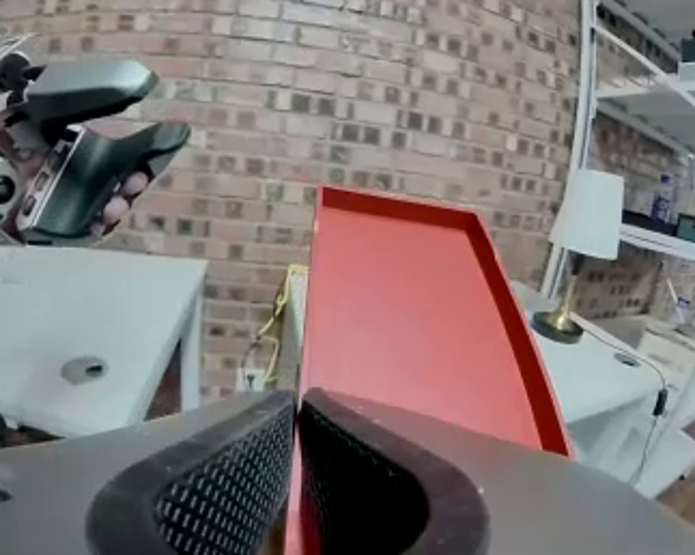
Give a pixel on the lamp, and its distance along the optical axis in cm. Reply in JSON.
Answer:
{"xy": [588, 233], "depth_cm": 65.6}

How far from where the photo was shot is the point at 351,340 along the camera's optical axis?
157 mm

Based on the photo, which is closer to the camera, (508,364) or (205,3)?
(508,364)

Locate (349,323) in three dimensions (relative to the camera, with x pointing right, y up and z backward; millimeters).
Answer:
(1, -23, -161)

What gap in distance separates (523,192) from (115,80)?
1233 mm

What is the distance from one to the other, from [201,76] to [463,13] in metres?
0.844

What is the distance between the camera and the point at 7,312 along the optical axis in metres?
0.433

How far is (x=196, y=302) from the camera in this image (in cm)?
84.8

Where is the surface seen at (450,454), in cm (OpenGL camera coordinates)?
(2.5, -4.3, -7.5)

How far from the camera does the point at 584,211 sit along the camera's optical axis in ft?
2.162

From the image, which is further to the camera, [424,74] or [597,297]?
[597,297]

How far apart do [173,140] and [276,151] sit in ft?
2.370

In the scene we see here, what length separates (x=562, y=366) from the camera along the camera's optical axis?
0.648 metres

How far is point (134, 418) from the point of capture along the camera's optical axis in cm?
36.7

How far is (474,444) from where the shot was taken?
0.081 meters

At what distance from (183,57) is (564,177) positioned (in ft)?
4.483

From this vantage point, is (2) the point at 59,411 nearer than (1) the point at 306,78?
Yes

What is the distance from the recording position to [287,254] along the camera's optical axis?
964mm
